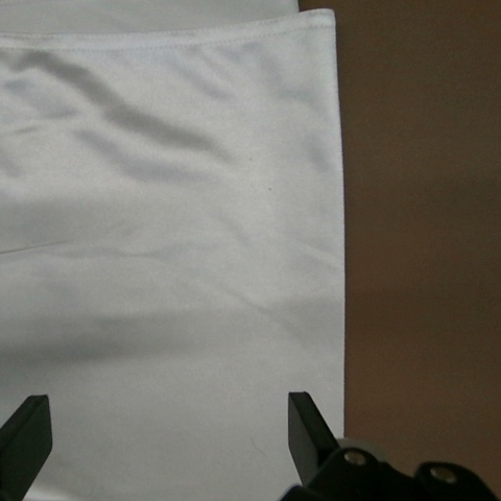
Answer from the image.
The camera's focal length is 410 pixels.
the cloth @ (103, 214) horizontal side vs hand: left
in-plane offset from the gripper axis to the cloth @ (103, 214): 5.3 cm left and 7.2 cm up
